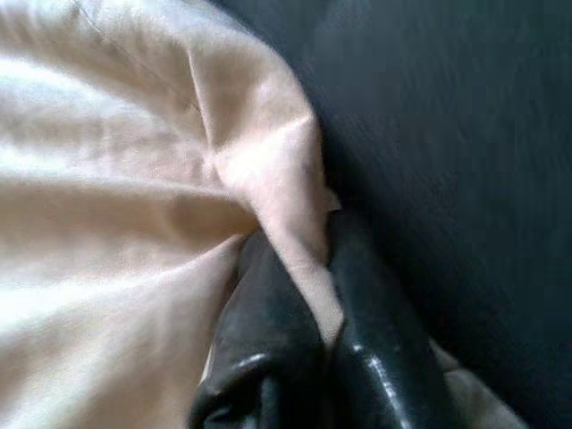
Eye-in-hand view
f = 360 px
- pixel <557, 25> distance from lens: 8 cm
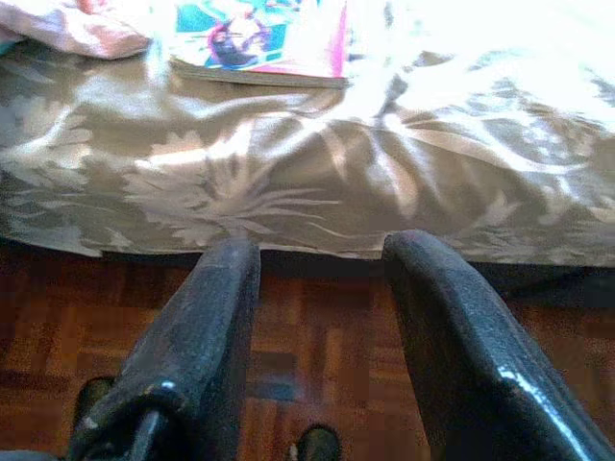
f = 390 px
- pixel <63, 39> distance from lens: 31 cm
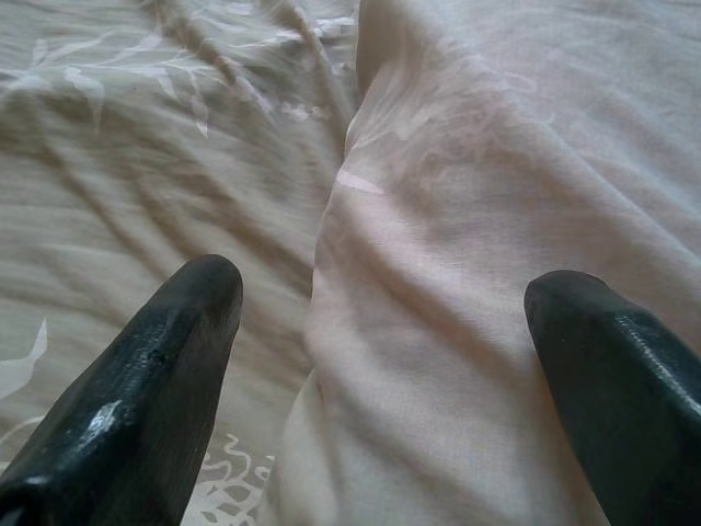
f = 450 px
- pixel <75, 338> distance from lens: 20 cm
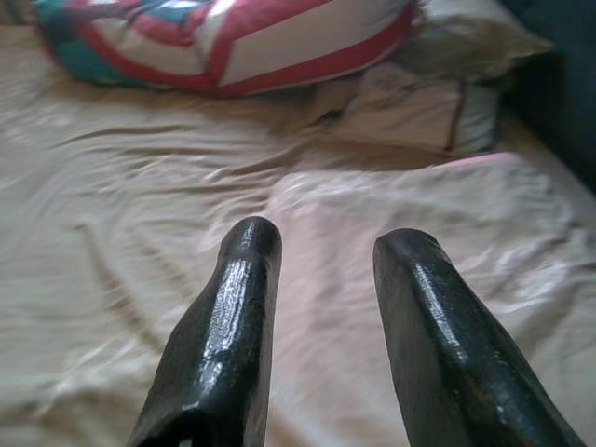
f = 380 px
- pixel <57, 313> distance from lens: 45 cm
